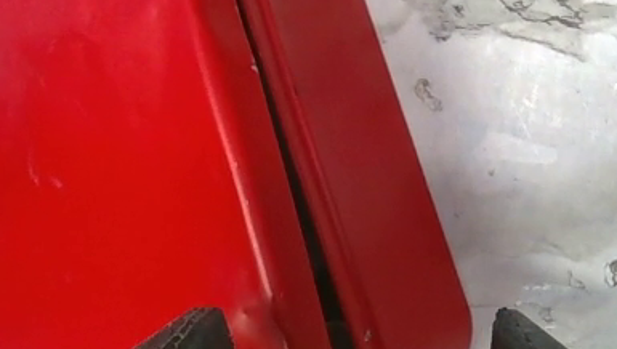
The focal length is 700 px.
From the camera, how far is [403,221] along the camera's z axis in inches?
7.90

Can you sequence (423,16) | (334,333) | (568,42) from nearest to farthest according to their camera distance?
(334,333) < (568,42) < (423,16)

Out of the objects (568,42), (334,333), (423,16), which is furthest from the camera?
(423,16)

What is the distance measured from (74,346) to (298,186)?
0.313 feet

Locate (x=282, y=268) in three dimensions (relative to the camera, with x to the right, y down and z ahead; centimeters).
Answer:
(-0.6, 2.2, 16.3)

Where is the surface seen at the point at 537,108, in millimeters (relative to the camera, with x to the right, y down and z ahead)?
(67, -19, 199)

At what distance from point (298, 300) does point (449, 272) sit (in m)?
0.07

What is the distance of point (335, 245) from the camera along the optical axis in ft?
0.57

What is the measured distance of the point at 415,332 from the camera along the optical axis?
0.614 ft

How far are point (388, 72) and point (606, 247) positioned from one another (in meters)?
0.09

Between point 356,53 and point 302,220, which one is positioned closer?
point 302,220

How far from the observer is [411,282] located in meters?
0.19

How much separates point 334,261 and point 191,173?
0.04 meters

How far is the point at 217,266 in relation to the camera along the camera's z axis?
17.1cm

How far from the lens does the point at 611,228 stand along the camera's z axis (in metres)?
0.19

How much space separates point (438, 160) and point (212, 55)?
0.08m

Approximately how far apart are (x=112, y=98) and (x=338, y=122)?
0.06 metres

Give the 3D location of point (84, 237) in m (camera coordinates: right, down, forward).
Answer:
(-0.065, 0.019, 0.210)

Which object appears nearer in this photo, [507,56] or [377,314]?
[377,314]

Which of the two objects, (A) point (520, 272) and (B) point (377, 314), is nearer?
(B) point (377, 314)

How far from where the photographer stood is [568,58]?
193 millimetres

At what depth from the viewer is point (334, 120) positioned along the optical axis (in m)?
0.19

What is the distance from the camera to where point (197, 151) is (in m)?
0.17
